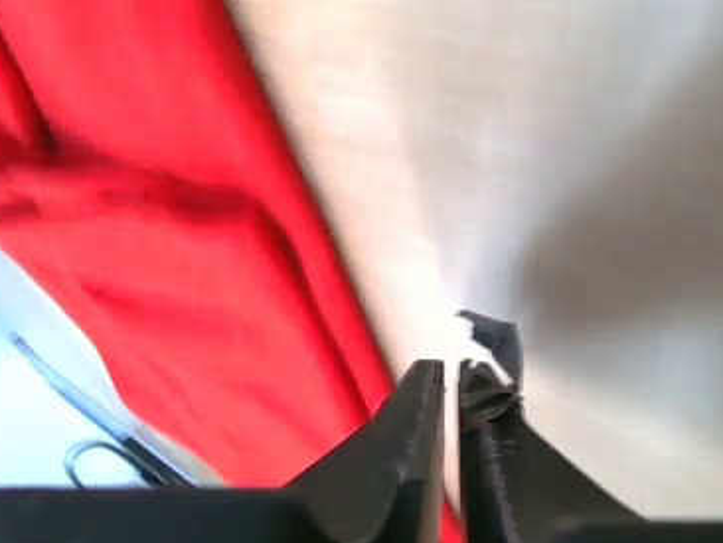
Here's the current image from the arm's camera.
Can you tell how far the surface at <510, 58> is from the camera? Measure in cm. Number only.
9.9
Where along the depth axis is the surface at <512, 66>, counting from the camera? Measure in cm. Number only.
9.9
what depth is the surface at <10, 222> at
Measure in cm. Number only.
24.7
